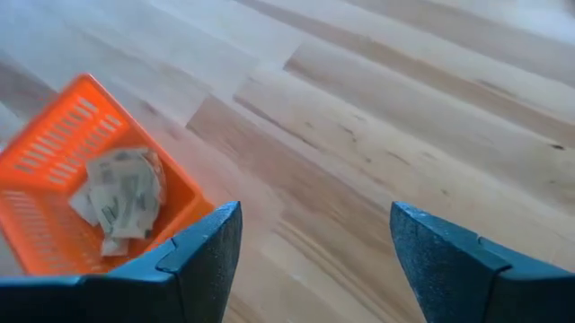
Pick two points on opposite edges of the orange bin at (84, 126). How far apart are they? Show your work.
Physical size ≈ 11.2 cm
Edges: (19, 260), (151, 137)
Size in pixels = √((151 − 19)² + (260 − 137)²) = 180 px
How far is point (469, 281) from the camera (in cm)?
6.6
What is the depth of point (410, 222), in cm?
9.1
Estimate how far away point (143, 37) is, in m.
0.305
